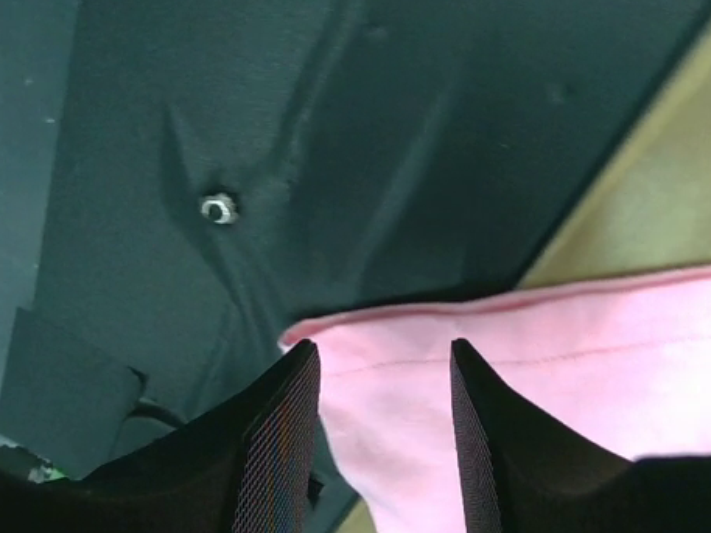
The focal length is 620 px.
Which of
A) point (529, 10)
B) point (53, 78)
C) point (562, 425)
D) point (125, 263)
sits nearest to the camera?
point (562, 425)

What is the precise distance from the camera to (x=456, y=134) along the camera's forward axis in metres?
0.139

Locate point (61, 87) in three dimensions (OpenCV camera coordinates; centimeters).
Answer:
(-7.2, -4.4, 15.6)

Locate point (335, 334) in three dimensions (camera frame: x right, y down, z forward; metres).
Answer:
(-0.005, 0.019, 0.173)

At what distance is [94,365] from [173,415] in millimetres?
30

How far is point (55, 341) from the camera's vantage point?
0.202 metres

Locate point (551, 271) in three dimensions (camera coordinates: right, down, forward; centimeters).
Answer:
(4.9, 0.1, 14.9)

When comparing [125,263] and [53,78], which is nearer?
[53,78]

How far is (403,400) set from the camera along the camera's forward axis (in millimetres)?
179

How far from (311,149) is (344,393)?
0.074 m

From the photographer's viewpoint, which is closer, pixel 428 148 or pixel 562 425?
pixel 562 425

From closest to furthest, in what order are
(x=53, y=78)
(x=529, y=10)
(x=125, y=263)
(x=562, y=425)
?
(x=562, y=425)
(x=529, y=10)
(x=53, y=78)
(x=125, y=263)

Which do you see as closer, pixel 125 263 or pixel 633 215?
pixel 633 215

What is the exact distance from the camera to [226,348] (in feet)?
0.613

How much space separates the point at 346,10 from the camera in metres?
0.131

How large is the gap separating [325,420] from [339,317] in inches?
1.50

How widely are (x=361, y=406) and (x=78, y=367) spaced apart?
0.311 ft

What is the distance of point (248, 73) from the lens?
143 mm

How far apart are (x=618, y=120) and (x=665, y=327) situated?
0.178 feet

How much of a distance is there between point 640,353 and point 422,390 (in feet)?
0.198

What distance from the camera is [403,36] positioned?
13.1 centimetres

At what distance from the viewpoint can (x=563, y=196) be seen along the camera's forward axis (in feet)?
0.457

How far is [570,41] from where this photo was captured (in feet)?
0.403
